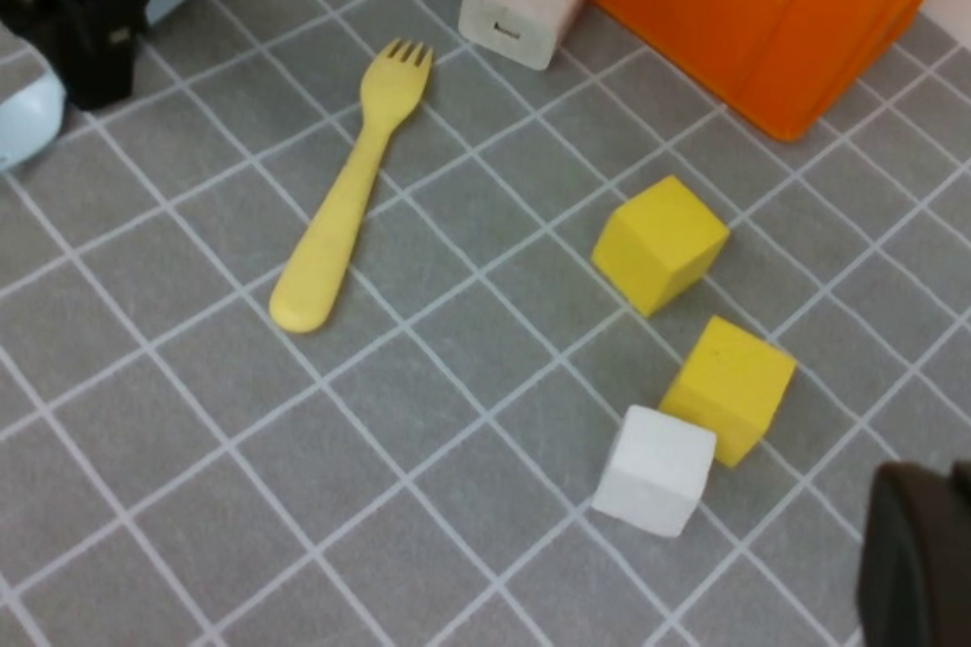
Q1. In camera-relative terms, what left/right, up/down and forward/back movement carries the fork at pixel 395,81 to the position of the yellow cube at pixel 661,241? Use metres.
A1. 0.111 to the right, 0.072 down, 0.052 back

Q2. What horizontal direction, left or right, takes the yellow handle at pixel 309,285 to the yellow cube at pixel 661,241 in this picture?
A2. right

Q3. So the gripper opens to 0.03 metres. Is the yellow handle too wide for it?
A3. nope

